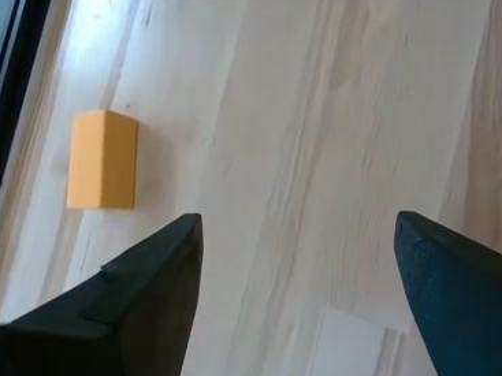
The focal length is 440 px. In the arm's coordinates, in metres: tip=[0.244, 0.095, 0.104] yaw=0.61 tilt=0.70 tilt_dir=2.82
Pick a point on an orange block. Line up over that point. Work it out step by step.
Orange block: at (103, 160)
Going straight down, the gripper lands at: (397, 241)
Error right in the image ≈ -0.166 m
Error up in the image ≈ 0.049 m
Image right, in the arm's axes = (cos(yaw), sin(yaw)) = (cos(0.61), sin(0.61)) = (0.820, 0.573)
Image up, in the arm's axes = (-sin(yaw), cos(yaw)) = (-0.573, 0.820)
Move = error right × image right + error up × image up = -0.166 × (0.820, 0.573) + 0.049 × (-0.573, 0.820) = (-0.164, -0.055) m
New position = tip + move = (0.244, 0.095) + (-0.164, -0.055) = (0.080, 0.040) m
Length of the move = √((-0.164)² + (-0.055)²) = 0.173 m
Lined up already (within 0.02 m)? 0.173 ≥ 0.02, so no
